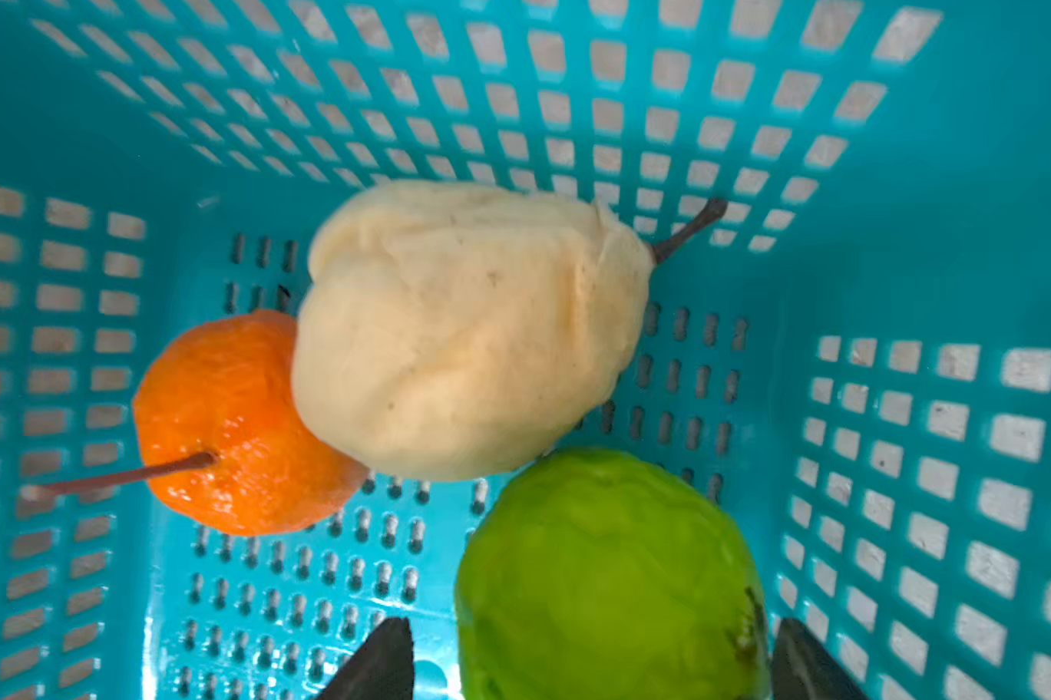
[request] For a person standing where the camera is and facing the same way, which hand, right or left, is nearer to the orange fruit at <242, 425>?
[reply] Left
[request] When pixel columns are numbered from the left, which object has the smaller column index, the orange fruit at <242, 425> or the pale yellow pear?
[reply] The orange fruit
